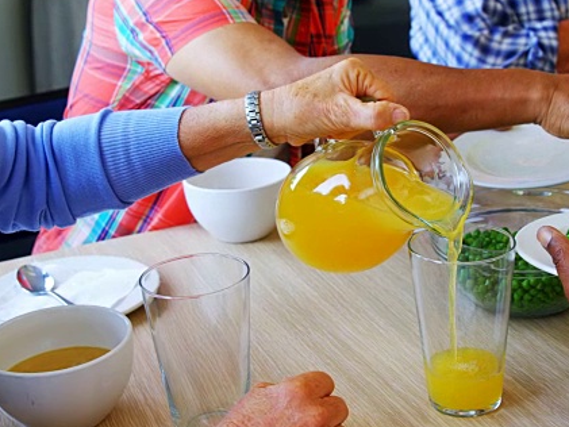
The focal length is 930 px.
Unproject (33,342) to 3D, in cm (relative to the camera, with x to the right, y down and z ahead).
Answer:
(-25, 13, 95)

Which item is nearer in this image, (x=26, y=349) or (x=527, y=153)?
(x=26, y=349)

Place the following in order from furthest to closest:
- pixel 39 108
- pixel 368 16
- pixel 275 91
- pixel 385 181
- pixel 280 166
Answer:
pixel 368 16 → pixel 39 108 → pixel 280 166 → pixel 275 91 → pixel 385 181

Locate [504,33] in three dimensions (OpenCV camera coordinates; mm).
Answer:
(477, -391, 1999)

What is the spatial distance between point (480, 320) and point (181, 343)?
11.1 inches

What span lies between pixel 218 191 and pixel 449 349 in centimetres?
47

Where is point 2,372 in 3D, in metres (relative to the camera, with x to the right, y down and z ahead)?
(-0.26, 0.15, 0.86)

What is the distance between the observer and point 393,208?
0.85 metres

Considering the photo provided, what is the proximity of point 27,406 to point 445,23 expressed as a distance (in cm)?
147

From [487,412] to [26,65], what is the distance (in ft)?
9.49

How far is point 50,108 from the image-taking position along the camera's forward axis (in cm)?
174

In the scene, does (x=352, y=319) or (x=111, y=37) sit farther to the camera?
(x=111, y=37)

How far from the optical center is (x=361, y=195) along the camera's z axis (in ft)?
2.89

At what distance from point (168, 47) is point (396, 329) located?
0.57 meters

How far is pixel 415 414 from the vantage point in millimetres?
897

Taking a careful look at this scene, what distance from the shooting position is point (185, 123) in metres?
1.14

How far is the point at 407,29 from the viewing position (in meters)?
3.69

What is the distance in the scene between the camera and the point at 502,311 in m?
0.88

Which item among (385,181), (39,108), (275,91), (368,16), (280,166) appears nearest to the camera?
(385,181)

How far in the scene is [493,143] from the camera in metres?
1.47

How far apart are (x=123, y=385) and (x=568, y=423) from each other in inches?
16.7

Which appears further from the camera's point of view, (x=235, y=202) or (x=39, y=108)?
(x=39, y=108)

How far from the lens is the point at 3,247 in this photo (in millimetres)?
2139
